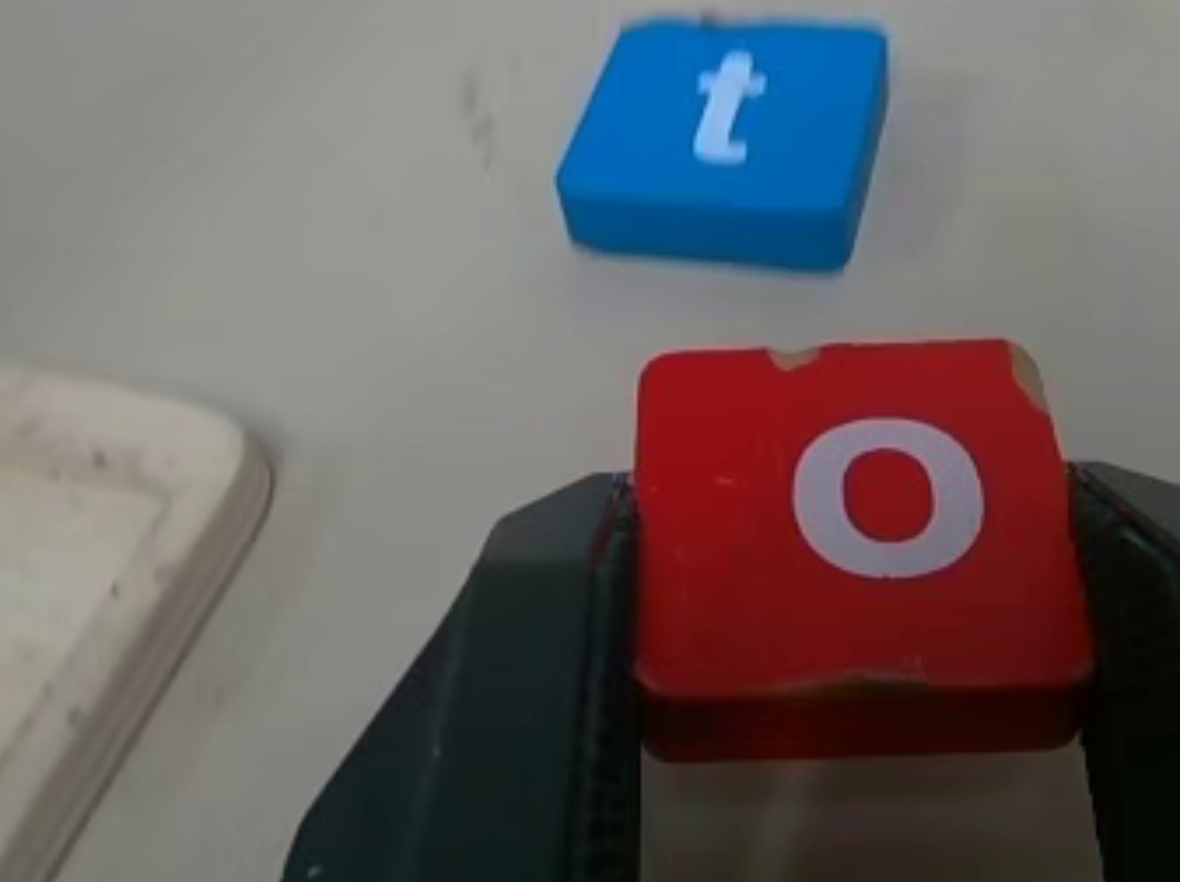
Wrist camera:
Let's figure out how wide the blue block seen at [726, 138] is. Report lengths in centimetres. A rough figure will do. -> approximately 3 centimetres
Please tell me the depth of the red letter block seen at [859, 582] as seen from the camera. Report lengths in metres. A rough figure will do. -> approximately 0.09 metres
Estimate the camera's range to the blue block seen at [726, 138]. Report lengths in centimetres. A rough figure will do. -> approximately 14 centimetres
